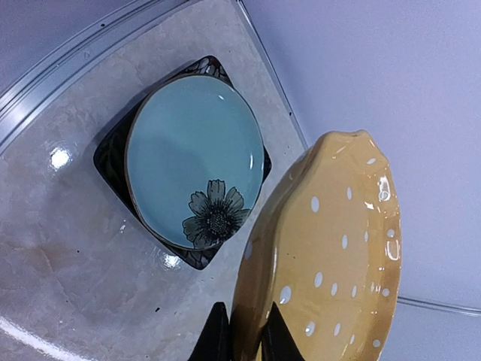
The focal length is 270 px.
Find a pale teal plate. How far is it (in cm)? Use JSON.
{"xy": [194, 152], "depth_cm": 29.4}
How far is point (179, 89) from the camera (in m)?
0.26
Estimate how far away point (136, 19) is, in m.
0.27
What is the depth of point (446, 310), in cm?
76.6
